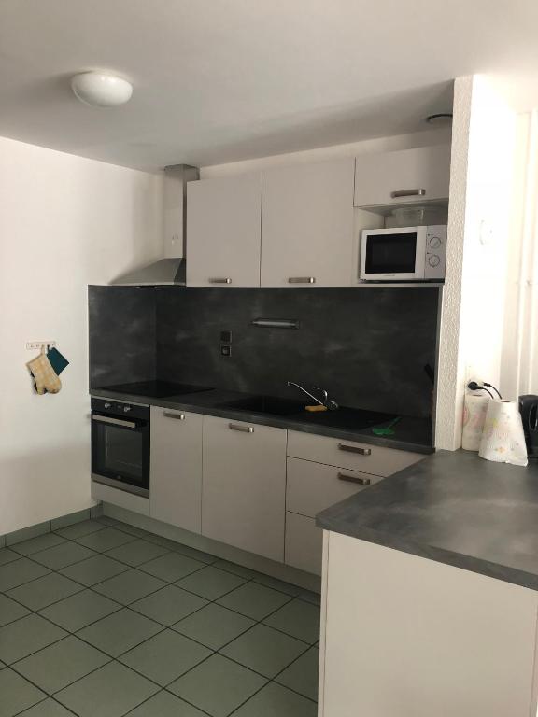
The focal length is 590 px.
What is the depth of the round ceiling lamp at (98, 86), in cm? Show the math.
Edge pixels: (70, 85), (133, 92)
True size ≈ 24.0 cm
Size in the image = √((133 - 70)² + (92 - 85)²) = 63 px
Distance = focal length · true size / size in the image = 590 · 24.0 / 63 = 224.8 cm
